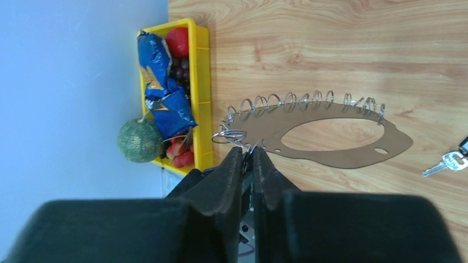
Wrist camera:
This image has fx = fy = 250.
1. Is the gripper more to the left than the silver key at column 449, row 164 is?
yes
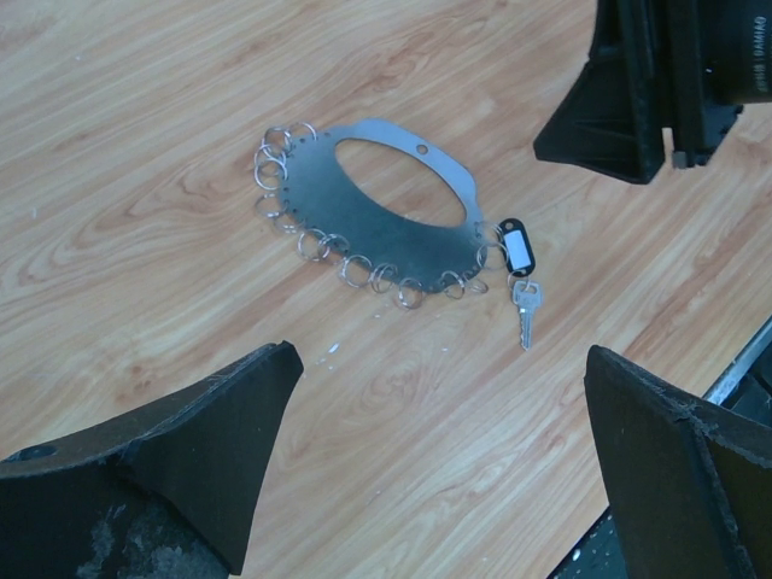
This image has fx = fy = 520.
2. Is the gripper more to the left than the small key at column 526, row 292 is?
yes
